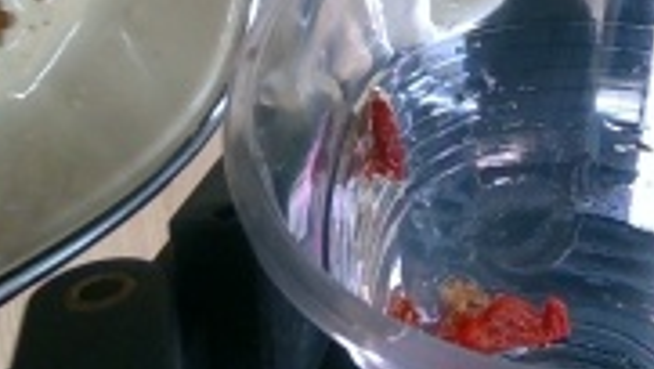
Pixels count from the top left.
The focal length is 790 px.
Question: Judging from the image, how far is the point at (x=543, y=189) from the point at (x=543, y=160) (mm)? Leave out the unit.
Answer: 6

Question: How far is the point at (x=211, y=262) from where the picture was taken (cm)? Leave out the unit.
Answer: 7.7

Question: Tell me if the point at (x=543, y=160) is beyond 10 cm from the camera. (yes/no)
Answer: Yes.

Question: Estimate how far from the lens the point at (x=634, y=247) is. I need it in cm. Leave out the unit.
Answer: 14.1

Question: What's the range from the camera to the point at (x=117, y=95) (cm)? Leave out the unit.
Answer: 14.8

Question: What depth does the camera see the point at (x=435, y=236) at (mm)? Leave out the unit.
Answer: 140

